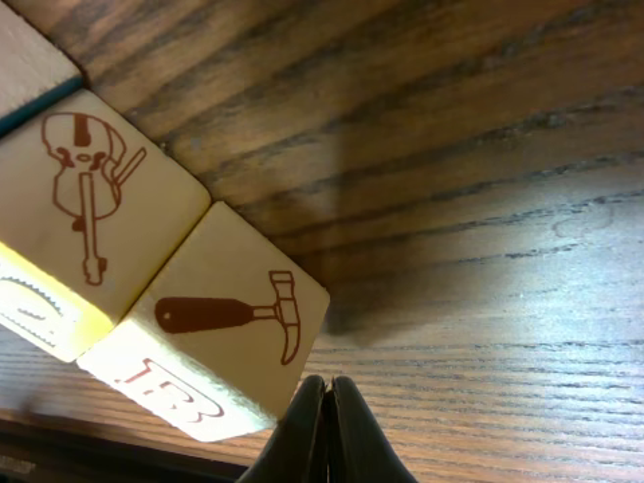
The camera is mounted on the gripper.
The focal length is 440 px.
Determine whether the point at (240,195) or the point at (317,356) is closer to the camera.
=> The point at (240,195).
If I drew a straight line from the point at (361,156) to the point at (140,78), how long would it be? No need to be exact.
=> Approx. 4 cm.
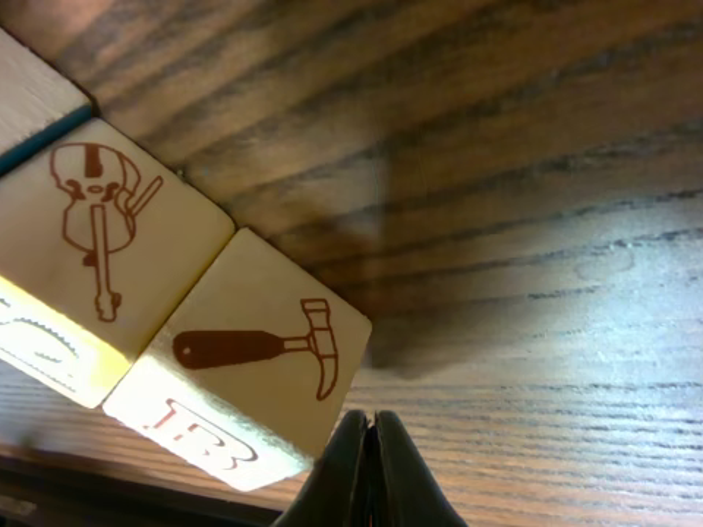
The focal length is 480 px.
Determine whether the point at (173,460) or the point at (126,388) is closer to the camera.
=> The point at (126,388).
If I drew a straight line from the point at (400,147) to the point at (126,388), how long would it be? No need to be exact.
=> Approx. 6 cm.
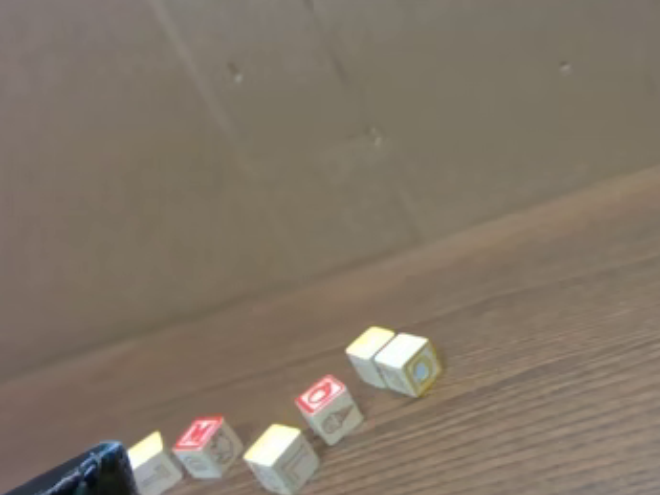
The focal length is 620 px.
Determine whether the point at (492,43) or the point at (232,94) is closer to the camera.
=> The point at (492,43).
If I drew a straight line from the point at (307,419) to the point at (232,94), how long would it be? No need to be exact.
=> Approx. 35 cm.
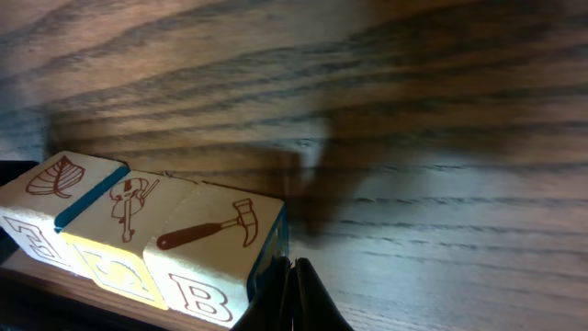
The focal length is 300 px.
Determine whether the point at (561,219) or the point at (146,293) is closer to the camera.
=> The point at (561,219).
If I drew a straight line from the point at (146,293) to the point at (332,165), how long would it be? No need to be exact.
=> Approx. 7 cm.
